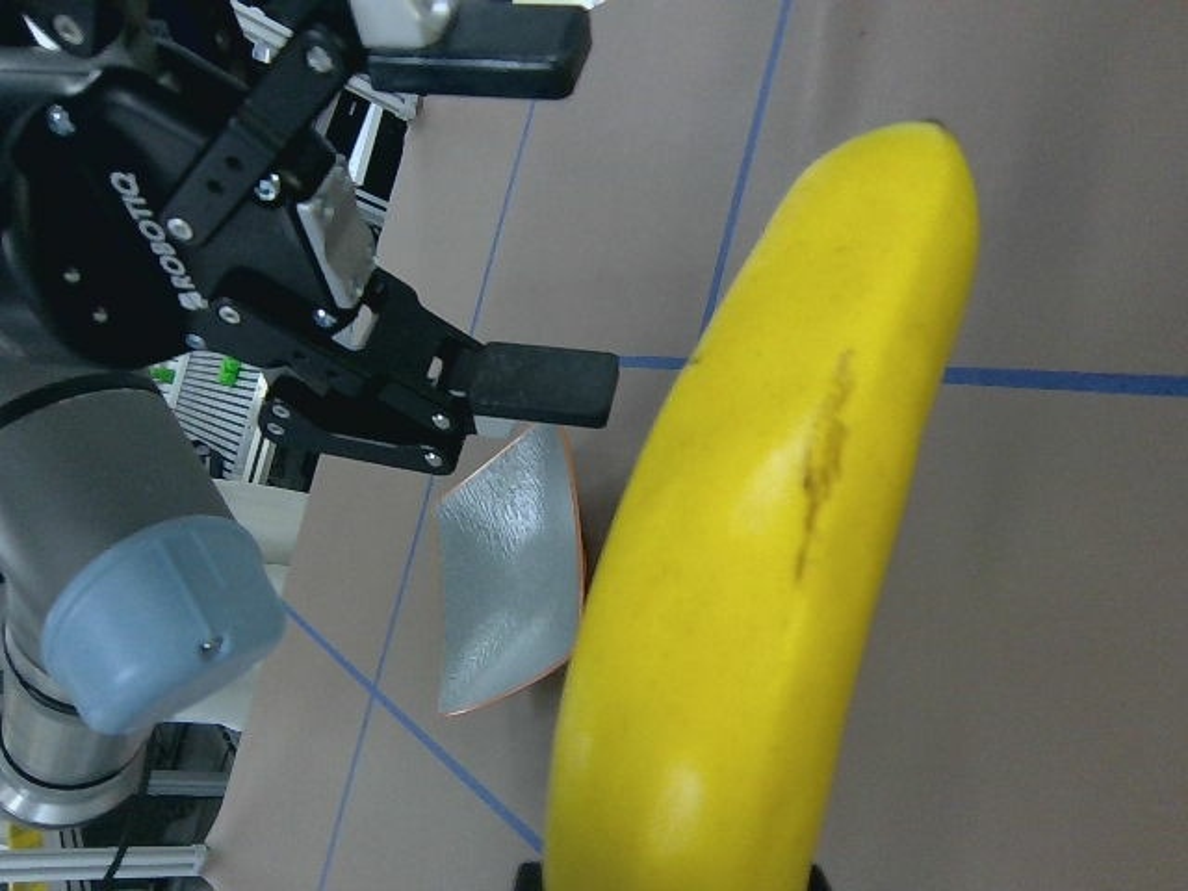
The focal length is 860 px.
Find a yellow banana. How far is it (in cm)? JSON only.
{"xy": [745, 561], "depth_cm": 12.0}
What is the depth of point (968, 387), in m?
0.483
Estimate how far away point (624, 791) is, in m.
0.117
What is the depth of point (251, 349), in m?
0.243
